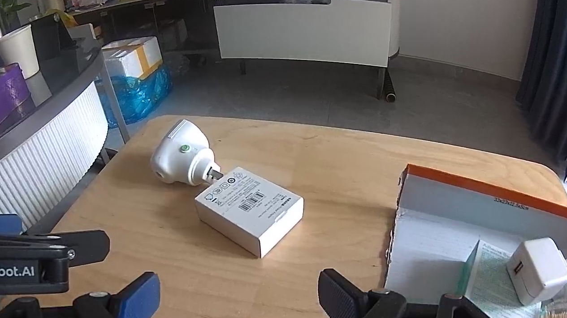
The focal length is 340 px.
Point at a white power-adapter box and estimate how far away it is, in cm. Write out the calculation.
Pixel: (253, 210)
Opposite edges: (213, 183), (287, 232)
Size in pixels = sqrt((287 - 213)^2 + (232 - 183)^2) = 89 px
True size ≈ 7.8 cm
Distance from the camera = focal length * true size / size in pixels = 340 * 7.8 / 89 = 29.8 cm
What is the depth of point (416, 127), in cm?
103.6
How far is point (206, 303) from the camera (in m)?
0.242
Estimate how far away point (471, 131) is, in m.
0.991
